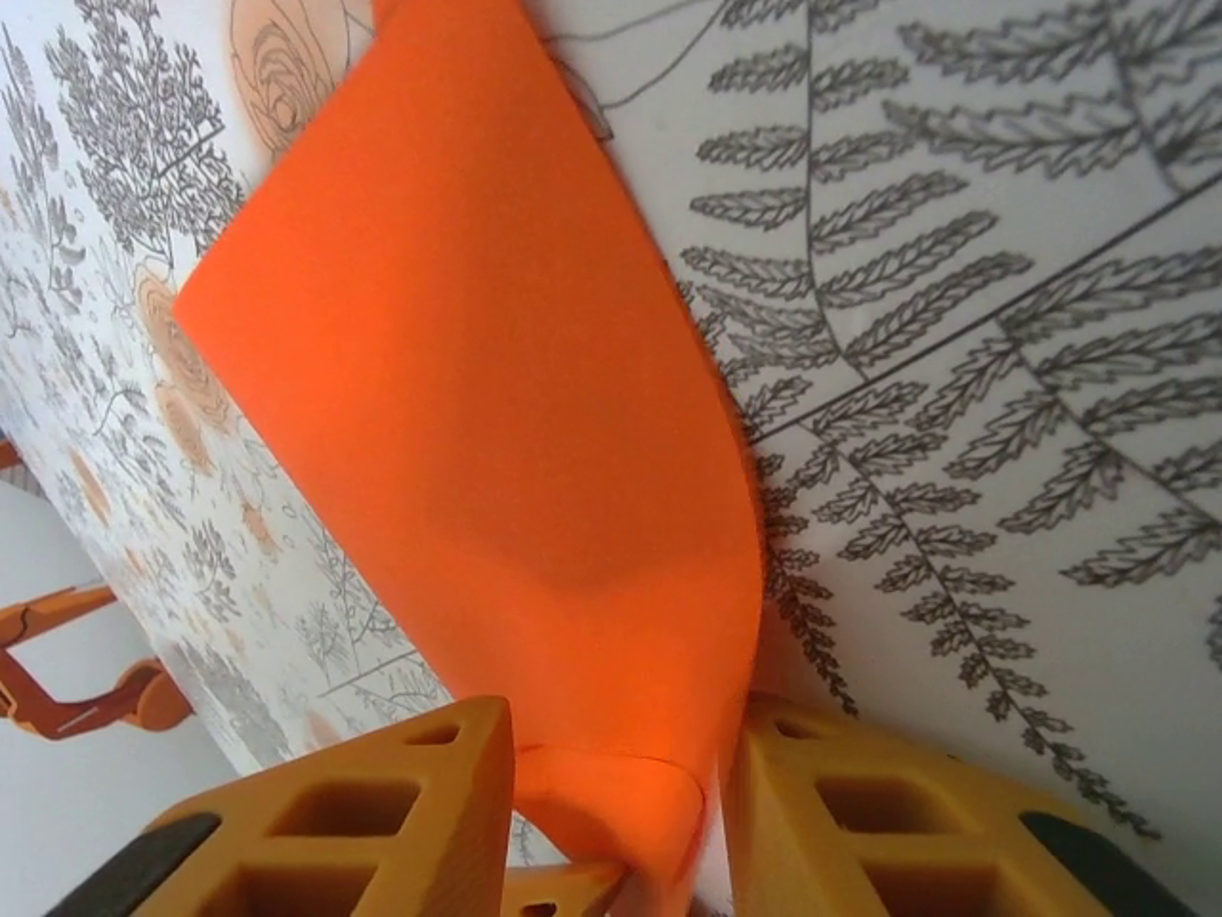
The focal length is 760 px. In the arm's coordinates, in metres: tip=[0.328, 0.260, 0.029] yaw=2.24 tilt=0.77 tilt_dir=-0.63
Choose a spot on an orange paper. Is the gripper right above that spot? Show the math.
Orange paper: pixel (440, 314)
Going straight down, the gripper lands at: (669, 681)
Gap right in the picture ~ -0.037 m
Gap up in the picture ~ 0.042 m
Picture right, in the arm's axes = (cos(yaw), sin(yaw)) = (cos(2.24), sin(2.24)) = (-0.620, 0.784)
Picture up, in the arm's axes = (-sin(yaw), cos(yaw)) = (-0.784, -0.620)
Move = gap right * picture right + gap up * picture up = -0.037 * (-0.620, 0.784) + 0.042 * (-0.784, -0.620) = (-0.010, -0.055) m
Target = tip + move = (0.328, 0.260) + (-0.010, -0.055) = (0.318, 0.205) m
Distance to move = sqrt((-0.010)**2 + (-0.055)**2) = 0.056 m
Lined up (within 0.02 m)? 0.056 >= 0.02, so no
